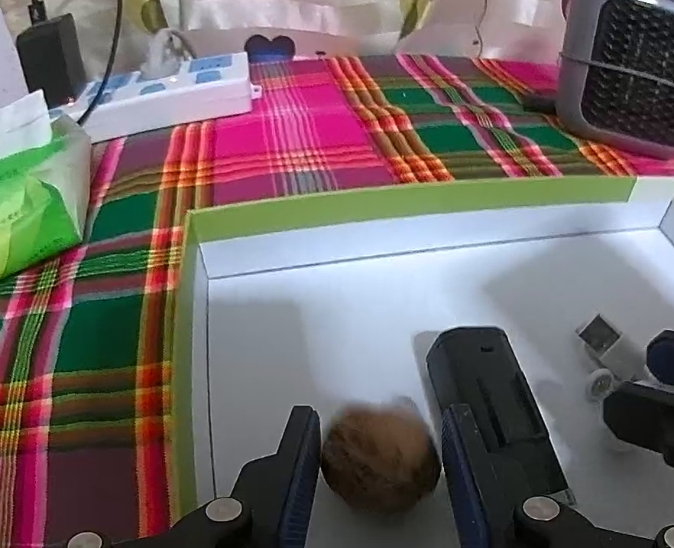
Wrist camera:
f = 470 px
The camera depth at the spot at pixel <149, 327> is 174 millimeters.
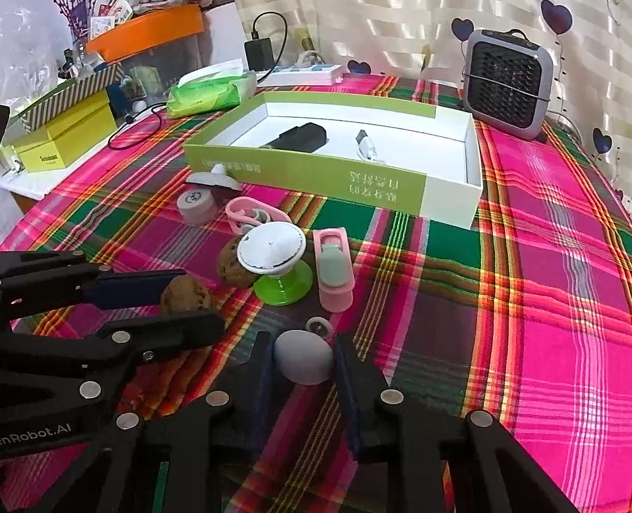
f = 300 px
The camera depth at the spot at pixel <387, 20> is 396 millimeters.
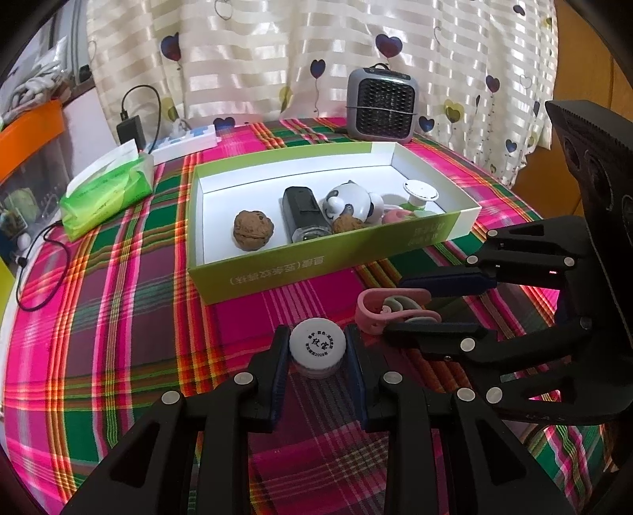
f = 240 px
The camera depth at the spot at pixel <164, 173> is 285 millimeters.
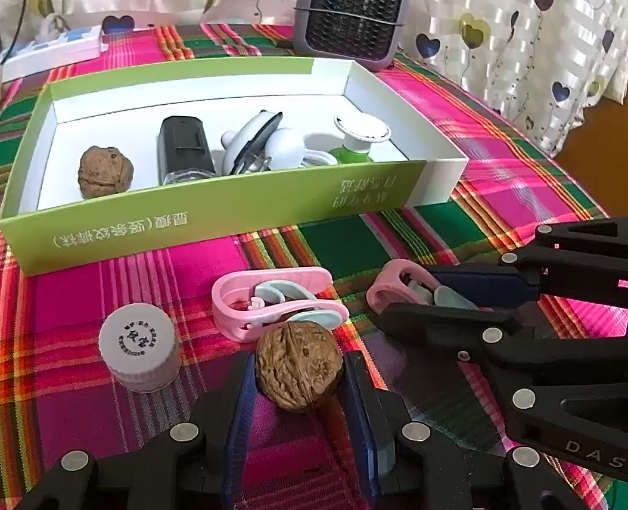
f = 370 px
The camera depth at the spot at pixel <209, 207> is 148 millimeters.
